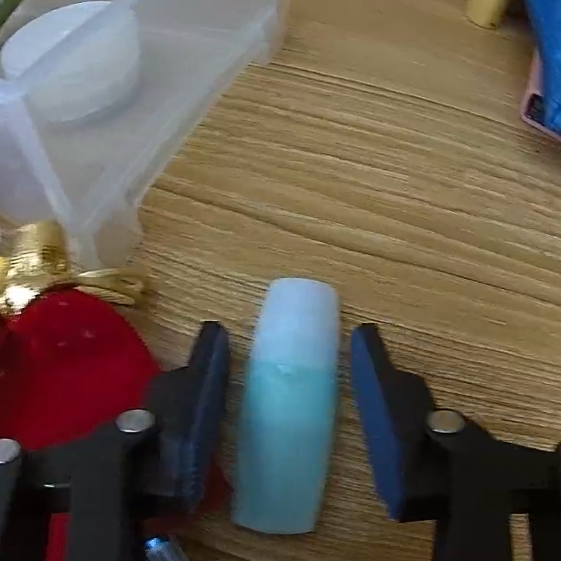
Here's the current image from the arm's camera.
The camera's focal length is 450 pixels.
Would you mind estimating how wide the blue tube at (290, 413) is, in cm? 2.5
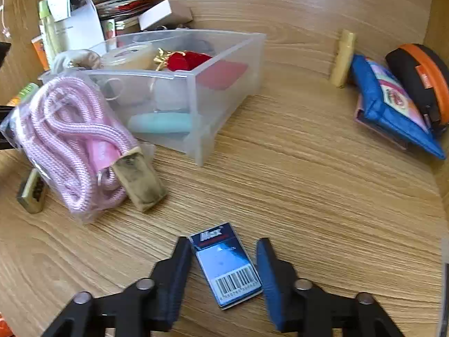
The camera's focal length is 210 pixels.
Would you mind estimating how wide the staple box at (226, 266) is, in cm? 2.8
